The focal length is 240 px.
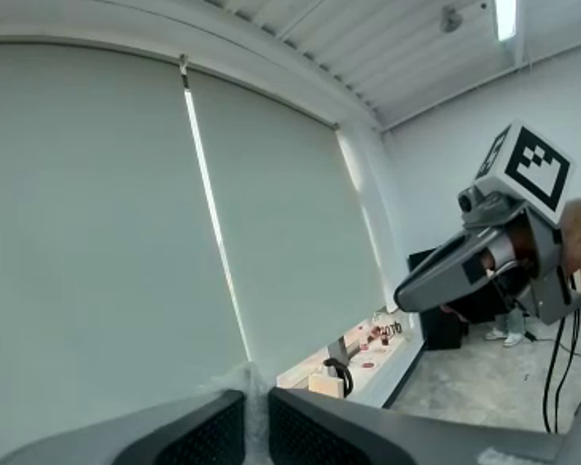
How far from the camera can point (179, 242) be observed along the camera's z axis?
971 mm

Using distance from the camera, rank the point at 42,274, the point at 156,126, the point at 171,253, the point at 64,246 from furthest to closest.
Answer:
1. the point at 156,126
2. the point at 171,253
3. the point at 64,246
4. the point at 42,274

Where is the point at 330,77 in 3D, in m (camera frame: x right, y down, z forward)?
(0.432, -1.566, 2.313)

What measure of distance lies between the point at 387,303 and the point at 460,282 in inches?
96.42

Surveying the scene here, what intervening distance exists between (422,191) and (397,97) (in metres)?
1.271

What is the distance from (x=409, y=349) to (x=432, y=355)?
0.488 m

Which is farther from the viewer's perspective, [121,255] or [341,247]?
[341,247]

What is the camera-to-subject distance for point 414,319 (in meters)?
2.372

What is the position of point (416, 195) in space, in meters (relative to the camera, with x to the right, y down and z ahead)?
(1.657, -0.522, 3.123)

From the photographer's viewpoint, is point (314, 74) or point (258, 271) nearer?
point (258, 271)

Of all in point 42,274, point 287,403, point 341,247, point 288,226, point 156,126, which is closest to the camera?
point 287,403

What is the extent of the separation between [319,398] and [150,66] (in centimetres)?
172.4

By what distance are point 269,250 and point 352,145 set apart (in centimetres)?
183.0

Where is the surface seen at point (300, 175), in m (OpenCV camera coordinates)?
(0.076, -0.429, 1.849)

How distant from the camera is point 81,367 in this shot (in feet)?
1.762

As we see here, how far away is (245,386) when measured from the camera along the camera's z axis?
0.095 meters

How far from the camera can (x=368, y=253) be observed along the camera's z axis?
235.2 cm

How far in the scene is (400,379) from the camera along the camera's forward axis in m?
1.759

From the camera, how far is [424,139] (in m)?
3.101

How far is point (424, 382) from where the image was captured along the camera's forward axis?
1.761 metres

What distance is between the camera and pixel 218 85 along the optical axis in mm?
1525

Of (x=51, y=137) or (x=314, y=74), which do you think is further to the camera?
(x=314, y=74)

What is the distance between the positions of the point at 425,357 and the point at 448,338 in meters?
0.326
